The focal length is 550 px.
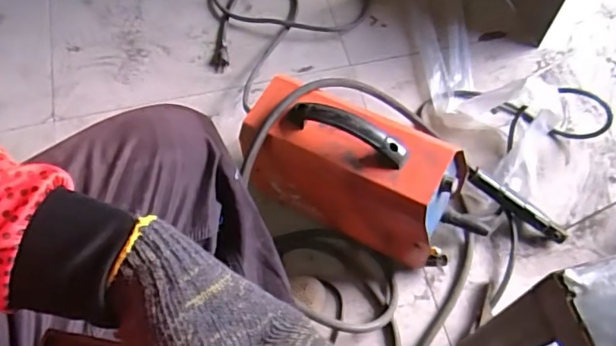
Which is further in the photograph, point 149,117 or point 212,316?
point 149,117

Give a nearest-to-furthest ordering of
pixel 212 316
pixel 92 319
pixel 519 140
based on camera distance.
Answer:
pixel 212 316, pixel 92 319, pixel 519 140

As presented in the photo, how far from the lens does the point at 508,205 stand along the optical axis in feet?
3.06

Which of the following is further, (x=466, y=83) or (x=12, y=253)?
(x=466, y=83)

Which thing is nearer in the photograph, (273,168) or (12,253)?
(12,253)

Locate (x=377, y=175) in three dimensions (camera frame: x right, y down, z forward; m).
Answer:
(0.098, 0.004, 0.768)

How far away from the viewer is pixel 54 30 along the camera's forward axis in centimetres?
113.7

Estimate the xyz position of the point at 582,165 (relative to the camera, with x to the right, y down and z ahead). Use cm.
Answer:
(51.5, -1.5, 102.6)

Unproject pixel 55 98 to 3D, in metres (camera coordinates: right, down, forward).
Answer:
(-0.498, -0.148, 1.078)

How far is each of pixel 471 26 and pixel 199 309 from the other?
3.696 feet

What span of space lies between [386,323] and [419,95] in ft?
1.50

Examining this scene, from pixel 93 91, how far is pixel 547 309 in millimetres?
947

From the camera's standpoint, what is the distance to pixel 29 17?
1158 mm

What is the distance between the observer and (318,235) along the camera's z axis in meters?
0.95

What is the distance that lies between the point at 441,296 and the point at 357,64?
49.1cm

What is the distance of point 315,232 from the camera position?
0.95 metres

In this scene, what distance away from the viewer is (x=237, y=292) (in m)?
0.29

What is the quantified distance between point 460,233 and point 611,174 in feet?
1.06

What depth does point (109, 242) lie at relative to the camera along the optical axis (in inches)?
11.41

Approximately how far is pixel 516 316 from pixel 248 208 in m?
0.32

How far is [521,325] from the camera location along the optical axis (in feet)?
1.43

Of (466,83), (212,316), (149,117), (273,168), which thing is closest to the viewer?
(212,316)

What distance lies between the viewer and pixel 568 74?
111.4 cm
